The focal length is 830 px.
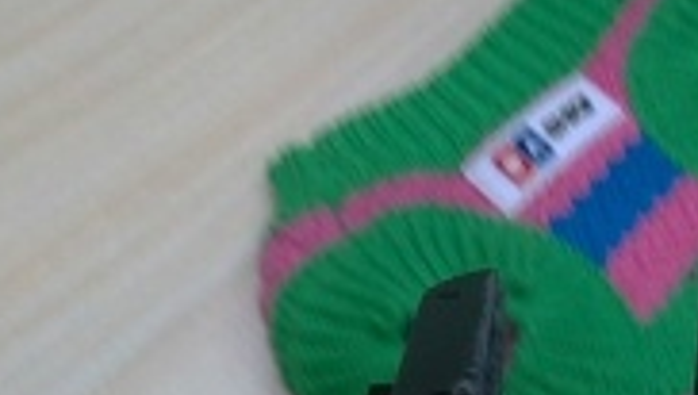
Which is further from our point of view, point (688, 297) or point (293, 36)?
point (293, 36)

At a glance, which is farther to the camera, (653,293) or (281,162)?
(281,162)

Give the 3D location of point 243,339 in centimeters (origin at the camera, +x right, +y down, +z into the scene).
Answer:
(-1.9, 2.7, 16.4)

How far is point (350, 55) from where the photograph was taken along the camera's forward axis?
8.07 inches

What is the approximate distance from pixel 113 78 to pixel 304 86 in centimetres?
4.2

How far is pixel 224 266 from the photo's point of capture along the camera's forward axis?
0.570ft

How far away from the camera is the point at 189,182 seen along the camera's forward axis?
18.6 centimetres

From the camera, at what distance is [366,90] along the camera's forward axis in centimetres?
19.9

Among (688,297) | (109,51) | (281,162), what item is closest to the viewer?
(688,297)

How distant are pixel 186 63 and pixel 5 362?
0.253 ft

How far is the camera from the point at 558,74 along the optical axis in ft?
0.639

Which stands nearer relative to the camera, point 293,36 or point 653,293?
point 653,293

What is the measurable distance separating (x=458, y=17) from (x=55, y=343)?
0.118 metres

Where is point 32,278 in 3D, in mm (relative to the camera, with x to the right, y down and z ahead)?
(-59, 16, 174)

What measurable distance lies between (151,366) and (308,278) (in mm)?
33

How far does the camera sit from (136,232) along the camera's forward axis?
0.179m

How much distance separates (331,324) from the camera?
0.159 meters

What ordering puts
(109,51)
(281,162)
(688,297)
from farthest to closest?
(109,51) > (281,162) > (688,297)

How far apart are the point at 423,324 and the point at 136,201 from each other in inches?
4.12

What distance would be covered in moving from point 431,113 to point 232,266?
0.183 feet

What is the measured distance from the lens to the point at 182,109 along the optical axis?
0.197 m

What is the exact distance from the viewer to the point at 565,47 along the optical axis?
0.655ft

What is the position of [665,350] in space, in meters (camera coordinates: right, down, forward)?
(0.061, 0.029, 0.150)
